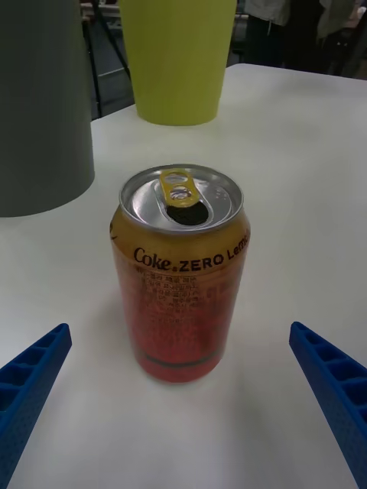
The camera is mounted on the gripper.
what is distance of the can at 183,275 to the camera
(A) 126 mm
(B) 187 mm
A
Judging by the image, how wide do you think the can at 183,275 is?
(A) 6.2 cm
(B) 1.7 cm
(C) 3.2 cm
A
